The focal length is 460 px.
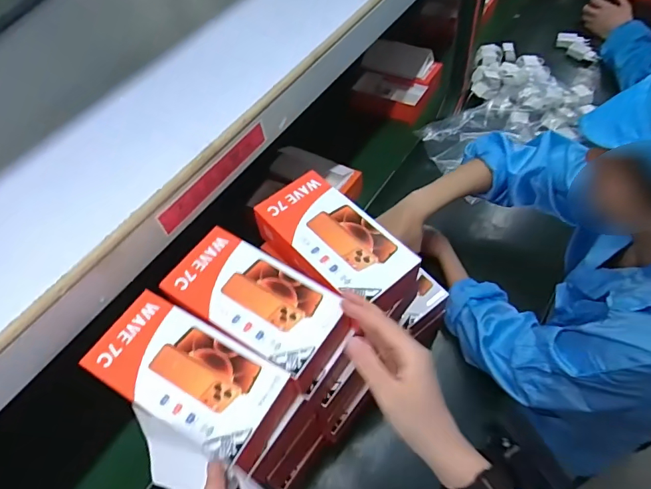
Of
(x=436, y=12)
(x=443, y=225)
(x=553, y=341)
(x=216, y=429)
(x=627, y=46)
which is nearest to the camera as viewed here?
(x=216, y=429)

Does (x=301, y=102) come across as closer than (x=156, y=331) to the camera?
No

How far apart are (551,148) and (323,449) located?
0.61m

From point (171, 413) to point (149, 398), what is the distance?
0.03m

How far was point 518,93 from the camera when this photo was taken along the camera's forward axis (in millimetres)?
1128

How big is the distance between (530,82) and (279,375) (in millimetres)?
1046

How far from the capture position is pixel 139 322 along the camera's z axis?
454 mm

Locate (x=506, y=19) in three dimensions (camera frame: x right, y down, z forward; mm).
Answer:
(567, -704, 1431)

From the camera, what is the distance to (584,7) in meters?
1.40

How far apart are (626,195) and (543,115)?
26.52 inches

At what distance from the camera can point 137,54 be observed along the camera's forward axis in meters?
0.83

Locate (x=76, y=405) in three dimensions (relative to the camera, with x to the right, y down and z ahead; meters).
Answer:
(-0.371, 0.239, 0.679)

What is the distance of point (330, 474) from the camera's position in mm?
943

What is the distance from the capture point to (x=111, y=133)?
55.9cm

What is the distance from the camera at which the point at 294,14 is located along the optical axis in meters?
0.70

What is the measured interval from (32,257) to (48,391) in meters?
0.25

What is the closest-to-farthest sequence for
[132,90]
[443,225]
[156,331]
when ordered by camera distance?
[156,331], [132,90], [443,225]

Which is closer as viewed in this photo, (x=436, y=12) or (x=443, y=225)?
(x=443, y=225)

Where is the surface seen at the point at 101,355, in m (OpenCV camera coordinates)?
(-0.212, 0.106, 0.433)

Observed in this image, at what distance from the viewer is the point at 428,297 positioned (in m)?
0.71

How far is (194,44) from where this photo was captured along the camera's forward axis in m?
0.64

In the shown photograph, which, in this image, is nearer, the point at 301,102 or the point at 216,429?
the point at 216,429

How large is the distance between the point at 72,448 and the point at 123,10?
748 mm
